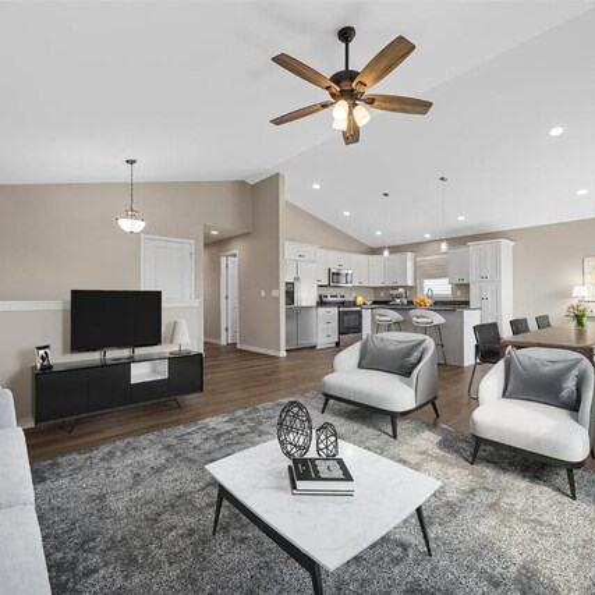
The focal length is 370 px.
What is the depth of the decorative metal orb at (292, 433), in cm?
179.7
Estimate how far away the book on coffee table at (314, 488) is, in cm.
150.0
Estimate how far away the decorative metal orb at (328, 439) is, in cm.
178.9
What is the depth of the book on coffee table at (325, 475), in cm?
157.2
